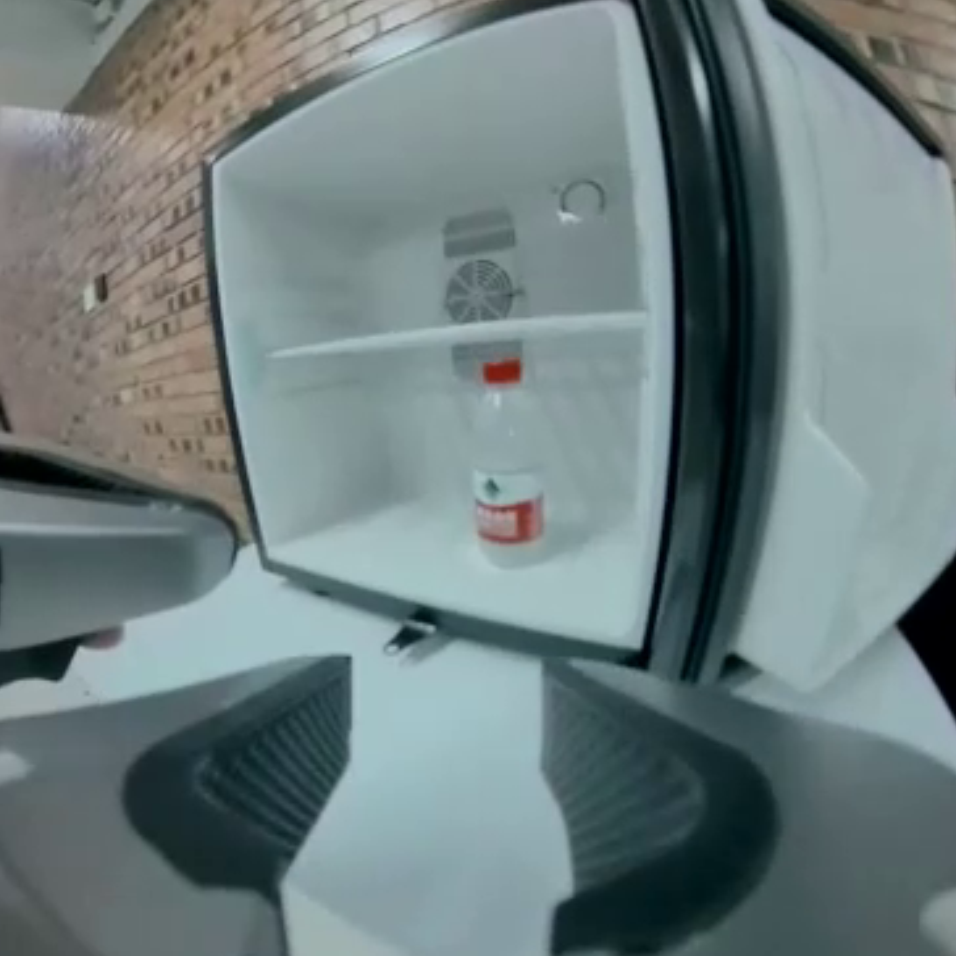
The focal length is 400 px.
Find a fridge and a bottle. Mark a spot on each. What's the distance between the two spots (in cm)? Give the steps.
Fridge: pixel (702, 151), depth ≈ 12.7 cm
Bottle: pixel (508, 510), depth ≈ 32.4 cm
Difference in the image plane ≈ 18.4 cm
Depth difference = 32.4 − 12.7 = 19.7 cm
Straight-line distance = √(difference in the image plane² + depth difference²) = √(18.4² + 19.7²) = 27.0 cm
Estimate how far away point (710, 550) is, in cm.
17.4
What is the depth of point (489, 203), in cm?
39.5
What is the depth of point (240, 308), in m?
0.35
